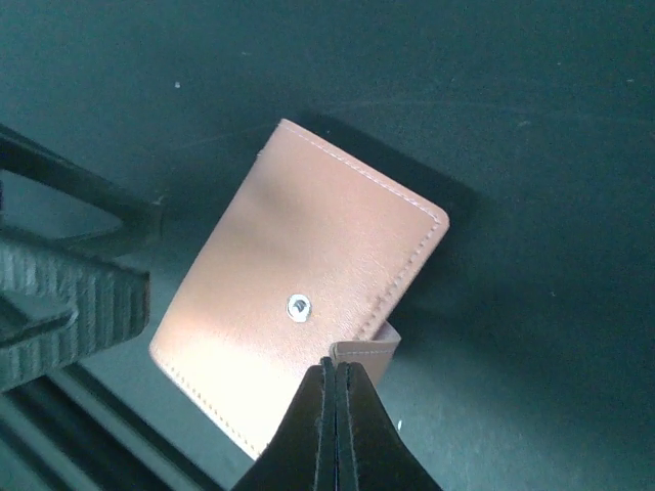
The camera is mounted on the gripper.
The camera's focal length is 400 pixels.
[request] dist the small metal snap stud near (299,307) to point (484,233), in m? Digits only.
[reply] 0.071
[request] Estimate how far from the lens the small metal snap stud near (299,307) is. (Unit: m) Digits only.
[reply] 0.133
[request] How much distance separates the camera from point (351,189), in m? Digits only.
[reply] 0.133
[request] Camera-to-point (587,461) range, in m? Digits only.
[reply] 0.131
